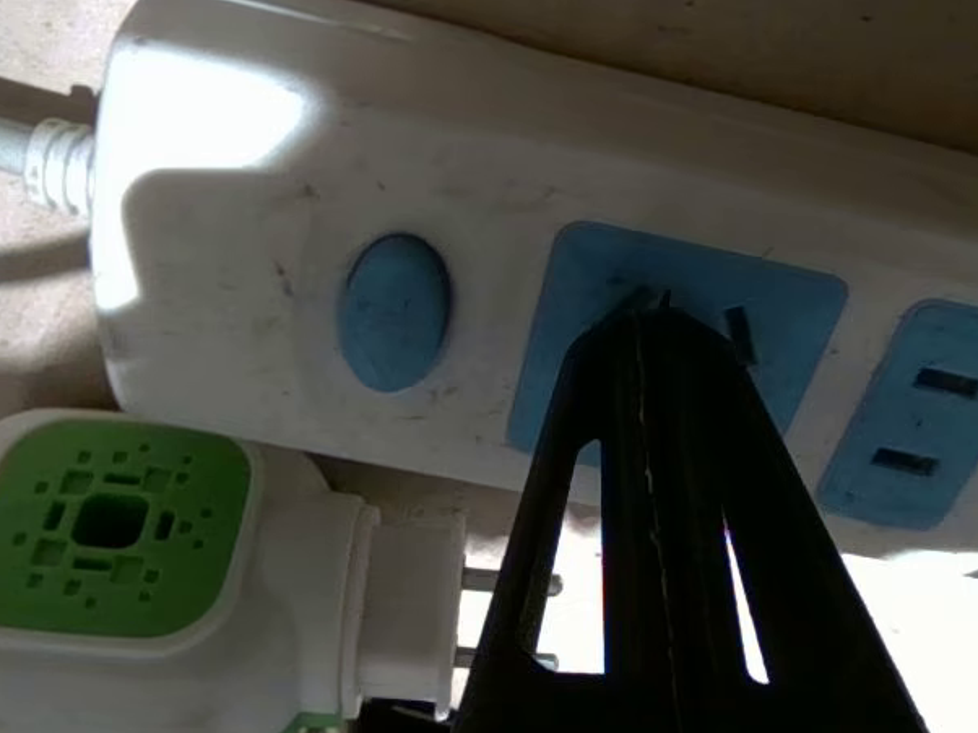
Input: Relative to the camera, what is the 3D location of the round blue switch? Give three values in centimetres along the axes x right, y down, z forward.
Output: (-1.9, -1.0, 12.5)
